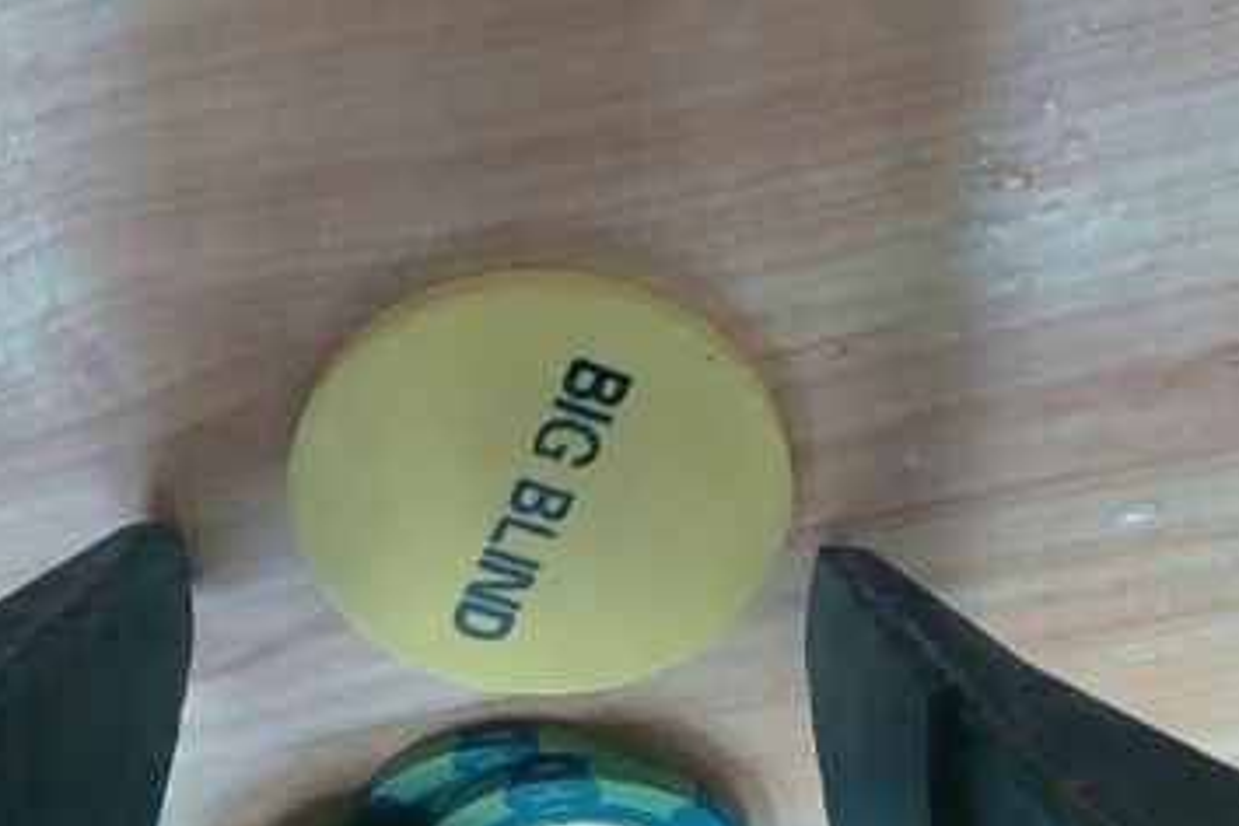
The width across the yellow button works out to 4.7 centimetres.
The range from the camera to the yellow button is 14.0 centimetres.
